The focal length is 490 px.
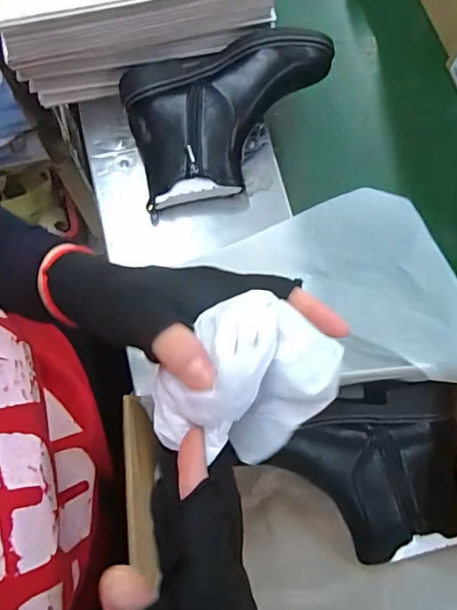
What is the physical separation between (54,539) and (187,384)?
12.5 cm

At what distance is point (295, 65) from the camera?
56.9 centimetres

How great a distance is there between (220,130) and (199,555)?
1.517ft

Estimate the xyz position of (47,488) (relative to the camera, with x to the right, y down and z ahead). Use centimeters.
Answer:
(-10.5, 10.6, 28.2)

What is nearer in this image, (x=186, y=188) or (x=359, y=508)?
(x=359, y=508)

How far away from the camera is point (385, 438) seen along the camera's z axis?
47.9cm

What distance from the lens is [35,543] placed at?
259 mm

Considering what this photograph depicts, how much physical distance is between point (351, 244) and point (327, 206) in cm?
5.9

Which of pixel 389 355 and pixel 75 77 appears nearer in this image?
pixel 389 355

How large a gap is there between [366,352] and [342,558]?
0.677 feet

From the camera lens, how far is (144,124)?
0.58m

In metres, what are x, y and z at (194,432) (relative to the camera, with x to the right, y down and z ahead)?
(-0.017, 0.065, 0.252)

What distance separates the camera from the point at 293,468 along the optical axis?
1.544 feet

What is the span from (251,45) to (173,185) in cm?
18.3

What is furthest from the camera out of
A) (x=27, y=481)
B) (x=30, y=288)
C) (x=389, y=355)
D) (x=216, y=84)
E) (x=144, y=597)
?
(x=216, y=84)

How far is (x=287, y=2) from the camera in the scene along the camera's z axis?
733 mm

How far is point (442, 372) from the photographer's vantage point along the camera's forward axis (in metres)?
0.44

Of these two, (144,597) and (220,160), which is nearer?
(144,597)

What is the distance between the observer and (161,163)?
0.57m

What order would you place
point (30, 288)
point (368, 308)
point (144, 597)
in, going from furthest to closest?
point (368, 308), point (30, 288), point (144, 597)

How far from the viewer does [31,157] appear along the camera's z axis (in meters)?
0.86

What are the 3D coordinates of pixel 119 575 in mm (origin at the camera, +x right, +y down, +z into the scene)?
(-41, 102, 185)

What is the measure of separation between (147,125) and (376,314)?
34.0 cm
